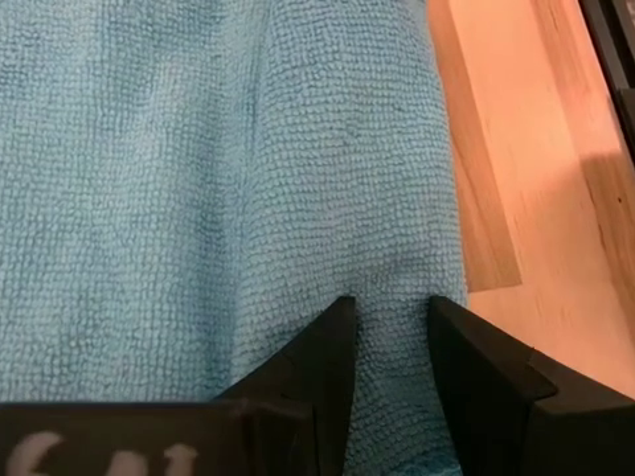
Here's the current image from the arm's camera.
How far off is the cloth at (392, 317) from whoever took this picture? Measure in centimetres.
about 10.4cm
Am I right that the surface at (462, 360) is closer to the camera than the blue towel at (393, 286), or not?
yes
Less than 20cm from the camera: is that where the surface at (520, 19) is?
yes
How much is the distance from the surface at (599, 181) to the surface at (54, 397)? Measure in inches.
about 6.3in
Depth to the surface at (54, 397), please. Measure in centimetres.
about 9.7cm
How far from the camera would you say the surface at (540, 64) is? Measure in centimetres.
about 13.7cm
